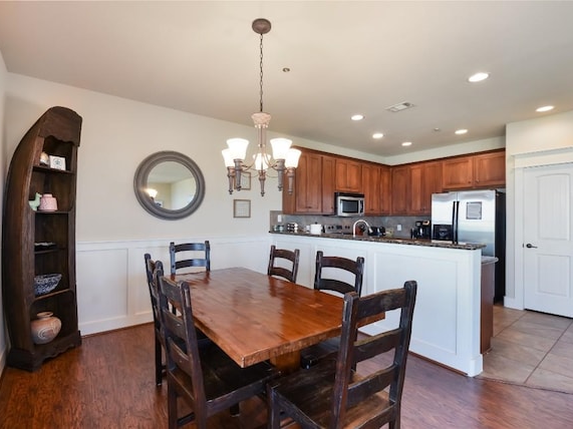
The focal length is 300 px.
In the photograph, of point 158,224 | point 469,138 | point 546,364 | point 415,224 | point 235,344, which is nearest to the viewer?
point 235,344

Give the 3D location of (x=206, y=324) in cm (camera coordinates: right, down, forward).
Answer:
(-41, 56, 152)

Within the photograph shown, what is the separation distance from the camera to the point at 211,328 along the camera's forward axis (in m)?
1.47

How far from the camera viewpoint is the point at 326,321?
5.15 feet

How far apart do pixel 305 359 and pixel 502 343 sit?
2.46 meters

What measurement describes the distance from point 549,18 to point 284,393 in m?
2.86

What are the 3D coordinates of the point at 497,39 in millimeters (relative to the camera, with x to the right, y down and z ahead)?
(1563, -1301, 2283)

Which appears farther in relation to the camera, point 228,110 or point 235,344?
point 228,110

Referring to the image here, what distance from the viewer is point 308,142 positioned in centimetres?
524

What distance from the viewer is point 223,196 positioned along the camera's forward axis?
417 cm

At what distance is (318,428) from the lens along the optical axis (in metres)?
1.21

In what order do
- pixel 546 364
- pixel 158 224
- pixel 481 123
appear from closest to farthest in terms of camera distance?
pixel 546 364 → pixel 158 224 → pixel 481 123

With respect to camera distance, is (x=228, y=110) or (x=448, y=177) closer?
(x=228, y=110)

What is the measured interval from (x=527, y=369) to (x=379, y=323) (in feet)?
4.02

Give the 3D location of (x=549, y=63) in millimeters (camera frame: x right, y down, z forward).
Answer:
(2266, -1303, 2665)

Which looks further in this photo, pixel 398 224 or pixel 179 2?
pixel 398 224

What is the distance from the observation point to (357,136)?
5.05m

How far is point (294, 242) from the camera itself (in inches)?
166

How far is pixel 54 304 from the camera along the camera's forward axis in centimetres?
289

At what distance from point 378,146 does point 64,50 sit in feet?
16.1

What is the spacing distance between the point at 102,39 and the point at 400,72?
2.51 meters

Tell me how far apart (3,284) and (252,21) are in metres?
2.91

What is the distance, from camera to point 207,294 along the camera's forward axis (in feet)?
6.79
